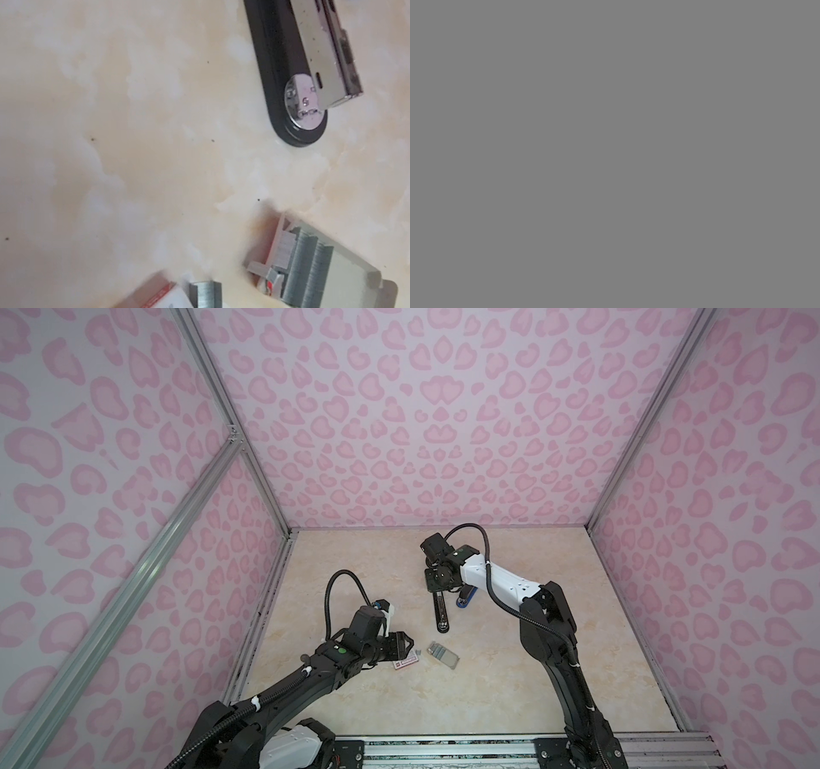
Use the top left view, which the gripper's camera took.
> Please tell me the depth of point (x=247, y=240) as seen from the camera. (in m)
From the lens, point (x=247, y=240) is about 0.190 m away.
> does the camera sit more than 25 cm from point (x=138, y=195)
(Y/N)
N
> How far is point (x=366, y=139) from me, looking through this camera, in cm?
From the viewpoint of this photo, point (x=366, y=139) is 24.2 cm away.
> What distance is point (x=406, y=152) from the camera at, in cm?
Relative to the camera, point (x=406, y=152) sits at a depth of 25.8 cm.
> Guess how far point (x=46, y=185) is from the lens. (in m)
Point (x=46, y=185) lies at roughly 0.152 m from the camera.
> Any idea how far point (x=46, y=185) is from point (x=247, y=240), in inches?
From point (x=46, y=185) to point (x=247, y=240) it is 3.7 in.
